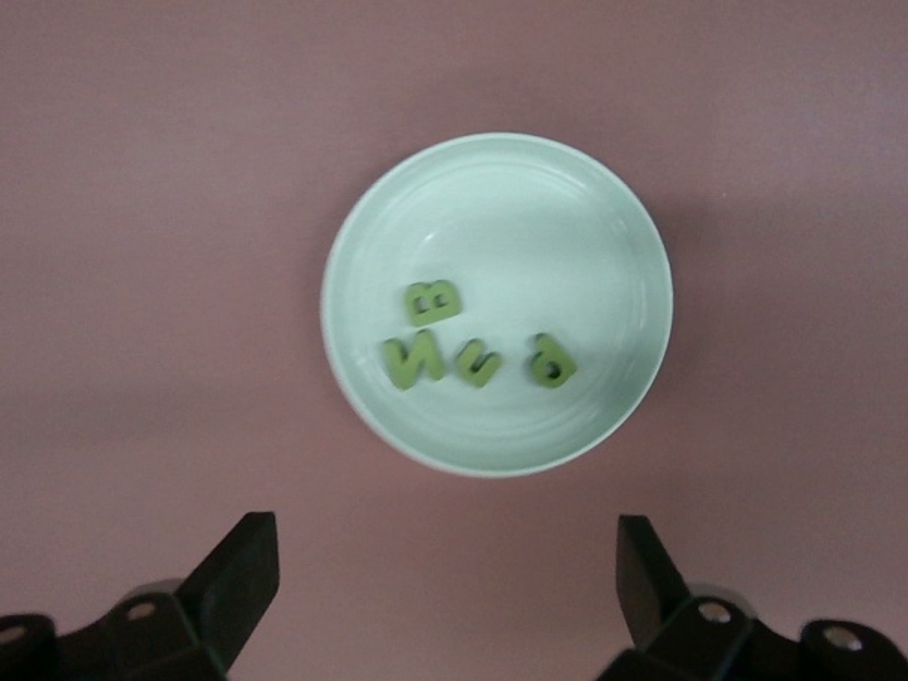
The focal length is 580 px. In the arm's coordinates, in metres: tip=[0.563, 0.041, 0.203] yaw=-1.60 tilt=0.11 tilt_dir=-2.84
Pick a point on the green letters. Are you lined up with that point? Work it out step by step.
Green letters: at (477, 347)
Where the gripper would land: (455, 369)
Offset right in the image ~ 0.014 m
Offset up in the image ~ 0.013 m
Image right, in the arm's axes = (cos(yaw), sin(yaw)) = (cos(-1.60), sin(-1.60)) = (-0.029, -1.000)
Image up, in the arm's axes = (-sin(yaw), cos(yaw)) = (1.000, -0.029)
Move = offset right * image right + offset up * image up = 0.014 * (-0.029, -1.000) + 0.013 * (1.000, -0.029) = (0.013, -0.014) m
New position = tip + move = (0.563, 0.041) + (0.013, -0.014) = (0.576, 0.027) m
Distance to move = sqrt(0.013**2 + (-0.014)**2) = 0.019 m
Lined up (within 0.02 m)? 0.019 < 0.02, so yes
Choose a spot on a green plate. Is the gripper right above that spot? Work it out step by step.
Green plate: at (599, 217)
Where the gripper would land: (455, 369)
Offset right in the image ~ 0.087 m
Offset up in the image ~ 0.090 m
Image right, in the arm's axes = (cos(yaw), sin(yaw)) = (cos(-1.60), sin(-1.60)) = (-0.029, -1.000)
Image up, in the arm's axes = (-sin(yaw), cos(yaw)) = (1.000, -0.029)
Move = offset right * image right + offset up * image up = 0.087 * (-0.029, -1.000) + 0.090 * (1.000, -0.029) = (0.087, -0.090) m
New position = tip + move = (0.563, 0.041) + (0.087, -0.090) = (0.650, -0.049) m
Distance to move = sqrt(0.087**2 + (-0.090)**2) = 0.125 m
Lined up (within 0.02 m)? 0.125 >= 0.02, so no
